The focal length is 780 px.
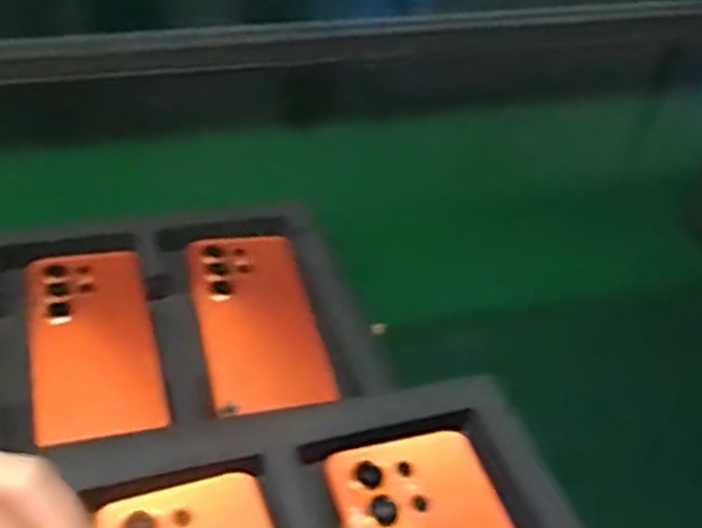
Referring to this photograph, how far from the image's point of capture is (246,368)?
507 millimetres

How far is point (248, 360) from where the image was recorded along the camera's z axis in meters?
0.51

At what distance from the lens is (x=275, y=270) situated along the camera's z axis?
0.58 meters

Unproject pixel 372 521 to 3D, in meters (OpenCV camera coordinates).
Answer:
(0.010, 0.124, 0.371)

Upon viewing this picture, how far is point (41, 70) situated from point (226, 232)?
431 millimetres

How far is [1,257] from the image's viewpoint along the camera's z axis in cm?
52.9

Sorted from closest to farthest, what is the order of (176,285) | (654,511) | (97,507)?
(97,507) < (654,511) < (176,285)

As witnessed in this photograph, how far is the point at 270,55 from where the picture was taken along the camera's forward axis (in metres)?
0.99

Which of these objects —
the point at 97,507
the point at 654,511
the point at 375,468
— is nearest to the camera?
the point at 97,507

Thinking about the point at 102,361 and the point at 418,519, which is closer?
the point at 418,519

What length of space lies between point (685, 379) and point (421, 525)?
0.60 meters

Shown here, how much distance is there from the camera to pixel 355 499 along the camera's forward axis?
0.38 m

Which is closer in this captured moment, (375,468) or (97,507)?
(97,507)

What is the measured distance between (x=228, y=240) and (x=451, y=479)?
28.2 centimetres

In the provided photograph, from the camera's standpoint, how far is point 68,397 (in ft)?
1.52

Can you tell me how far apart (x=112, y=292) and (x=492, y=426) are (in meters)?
0.28

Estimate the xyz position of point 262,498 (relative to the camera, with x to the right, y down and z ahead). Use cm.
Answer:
(-4.3, 11.2, 36.5)

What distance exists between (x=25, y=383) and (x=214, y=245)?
182 millimetres

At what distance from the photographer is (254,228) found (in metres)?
0.61

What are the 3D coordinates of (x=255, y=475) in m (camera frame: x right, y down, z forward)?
(-0.047, 0.104, 0.374)

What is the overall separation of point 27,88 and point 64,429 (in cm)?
55.2

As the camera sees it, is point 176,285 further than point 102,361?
Yes

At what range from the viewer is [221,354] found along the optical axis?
511 mm
